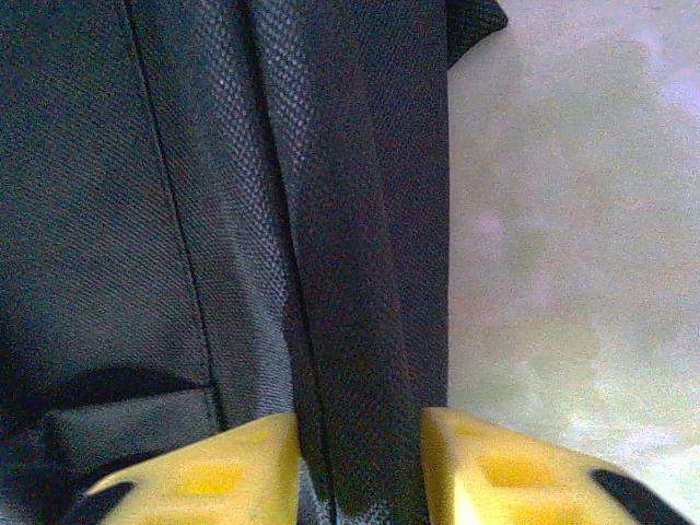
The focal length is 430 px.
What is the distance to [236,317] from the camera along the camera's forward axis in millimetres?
126

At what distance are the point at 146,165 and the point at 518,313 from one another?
0.383ft

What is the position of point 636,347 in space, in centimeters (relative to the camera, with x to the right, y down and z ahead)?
(7.3, 2.2, 10.9)

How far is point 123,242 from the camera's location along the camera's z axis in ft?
0.424

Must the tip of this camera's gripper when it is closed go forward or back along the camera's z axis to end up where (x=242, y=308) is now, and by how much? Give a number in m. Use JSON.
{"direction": "forward", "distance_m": 0.031}

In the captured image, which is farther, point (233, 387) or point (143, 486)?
point (233, 387)

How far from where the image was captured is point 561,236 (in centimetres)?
11.6

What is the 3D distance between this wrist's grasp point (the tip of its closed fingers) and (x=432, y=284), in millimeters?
44

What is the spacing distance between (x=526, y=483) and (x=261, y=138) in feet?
0.256

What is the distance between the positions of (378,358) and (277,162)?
0.043 metres

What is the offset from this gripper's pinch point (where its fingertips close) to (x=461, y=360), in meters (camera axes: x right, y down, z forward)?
(0.032, -0.006, 0.041)

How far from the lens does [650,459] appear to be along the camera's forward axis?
0.109 meters

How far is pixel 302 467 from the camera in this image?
0.302ft

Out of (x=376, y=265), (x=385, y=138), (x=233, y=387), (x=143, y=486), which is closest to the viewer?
(x=143, y=486)

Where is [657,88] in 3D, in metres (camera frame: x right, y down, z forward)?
(0.075, -0.043, 0.103)

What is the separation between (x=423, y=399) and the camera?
0.111 m

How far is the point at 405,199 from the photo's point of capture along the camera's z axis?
0.113 m

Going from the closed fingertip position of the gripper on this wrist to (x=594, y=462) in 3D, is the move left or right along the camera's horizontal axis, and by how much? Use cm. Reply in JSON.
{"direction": "right", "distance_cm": 3.6}

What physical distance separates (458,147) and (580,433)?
89 mm

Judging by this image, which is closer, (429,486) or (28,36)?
(429,486)

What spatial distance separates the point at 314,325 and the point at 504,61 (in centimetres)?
9.4

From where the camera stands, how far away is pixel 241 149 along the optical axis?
0.286 feet

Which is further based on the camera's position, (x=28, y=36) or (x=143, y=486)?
(x=28, y=36)

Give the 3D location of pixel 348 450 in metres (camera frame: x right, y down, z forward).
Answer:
(-0.001, 0.037, 0.084)

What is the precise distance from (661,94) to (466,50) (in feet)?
0.170

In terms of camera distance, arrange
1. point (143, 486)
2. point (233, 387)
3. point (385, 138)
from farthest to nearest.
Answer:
point (233, 387) > point (385, 138) > point (143, 486)

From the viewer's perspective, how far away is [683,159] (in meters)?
0.102
